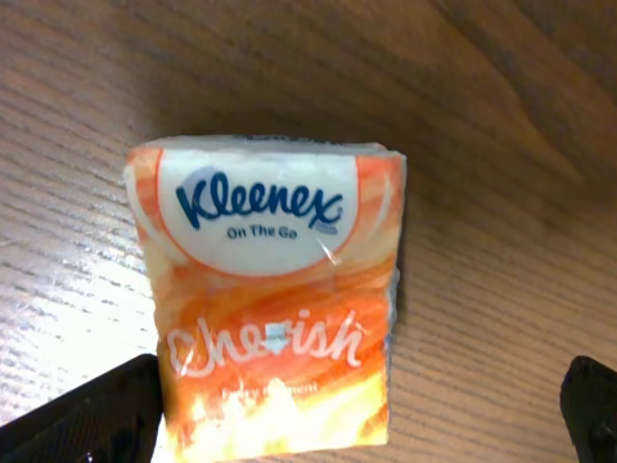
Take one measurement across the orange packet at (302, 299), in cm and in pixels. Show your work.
Real size ~ 4.6 cm
Edges: (154, 299), (393, 299)
Size in the image = 393 - 154 = 239 px
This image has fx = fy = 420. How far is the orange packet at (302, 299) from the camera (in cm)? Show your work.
Distance = focal length * real size / size in the image = 420 * 4.6 / 239 = 8.1 cm
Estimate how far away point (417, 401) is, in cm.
13.3
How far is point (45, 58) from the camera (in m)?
0.089
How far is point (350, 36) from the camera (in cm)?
9.8
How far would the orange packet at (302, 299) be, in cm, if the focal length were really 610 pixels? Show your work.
Distance = focal length * real size / size in the image = 610 * 4.6 / 239 = 11.7 cm
